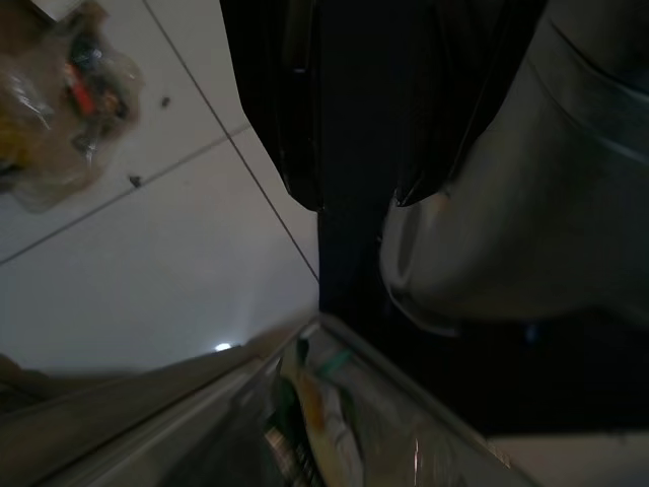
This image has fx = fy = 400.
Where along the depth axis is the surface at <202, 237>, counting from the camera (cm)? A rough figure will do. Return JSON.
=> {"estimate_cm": 64}
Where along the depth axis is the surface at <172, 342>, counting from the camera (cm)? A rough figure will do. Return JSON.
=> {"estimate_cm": 61}
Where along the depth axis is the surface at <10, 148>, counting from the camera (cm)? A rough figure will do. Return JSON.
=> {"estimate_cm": 57}
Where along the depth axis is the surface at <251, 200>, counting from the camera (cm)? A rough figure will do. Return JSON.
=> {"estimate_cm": 65}
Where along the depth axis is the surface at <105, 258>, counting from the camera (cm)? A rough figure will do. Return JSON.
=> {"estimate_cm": 63}
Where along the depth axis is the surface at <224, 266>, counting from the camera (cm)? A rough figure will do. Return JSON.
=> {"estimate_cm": 63}
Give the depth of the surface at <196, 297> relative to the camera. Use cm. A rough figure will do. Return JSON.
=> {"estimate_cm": 62}
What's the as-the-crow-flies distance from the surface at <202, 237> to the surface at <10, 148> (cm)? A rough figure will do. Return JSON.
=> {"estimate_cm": 29}
